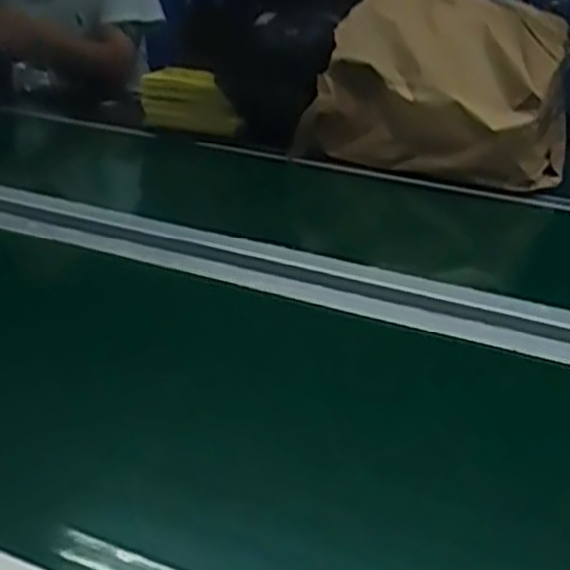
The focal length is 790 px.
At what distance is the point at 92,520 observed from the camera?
1179mm

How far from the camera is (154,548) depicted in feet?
3.825

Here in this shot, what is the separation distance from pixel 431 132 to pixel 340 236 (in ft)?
0.762

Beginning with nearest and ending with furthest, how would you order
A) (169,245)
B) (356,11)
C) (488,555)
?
(169,245), (488,555), (356,11)

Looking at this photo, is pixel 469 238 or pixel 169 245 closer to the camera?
pixel 169 245

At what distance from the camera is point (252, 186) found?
1.292 m

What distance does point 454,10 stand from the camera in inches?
47.74

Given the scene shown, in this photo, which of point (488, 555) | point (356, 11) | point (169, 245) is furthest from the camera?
point (356, 11)

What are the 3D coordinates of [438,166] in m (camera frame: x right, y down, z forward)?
(0.225, -0.173, 1.172)

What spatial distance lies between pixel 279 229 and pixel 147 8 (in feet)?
2.441

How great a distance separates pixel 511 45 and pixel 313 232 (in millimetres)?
408

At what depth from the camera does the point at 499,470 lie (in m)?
1.036

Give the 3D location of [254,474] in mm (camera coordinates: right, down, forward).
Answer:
(-44, 275, 1149)

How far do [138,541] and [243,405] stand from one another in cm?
29.3

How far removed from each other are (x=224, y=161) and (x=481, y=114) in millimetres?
412

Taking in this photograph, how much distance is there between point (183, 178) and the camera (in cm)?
132.6

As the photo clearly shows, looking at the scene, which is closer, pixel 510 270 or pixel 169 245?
pixel 169 245

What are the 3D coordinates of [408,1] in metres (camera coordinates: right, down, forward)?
(0.187, -0.432, 1.216)

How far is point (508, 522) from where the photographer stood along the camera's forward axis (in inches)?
41.44

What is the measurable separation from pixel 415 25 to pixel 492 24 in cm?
11.6

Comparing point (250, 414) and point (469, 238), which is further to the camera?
point (469, 238)

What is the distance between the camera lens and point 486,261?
1236 mm

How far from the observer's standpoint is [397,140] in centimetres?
117.9
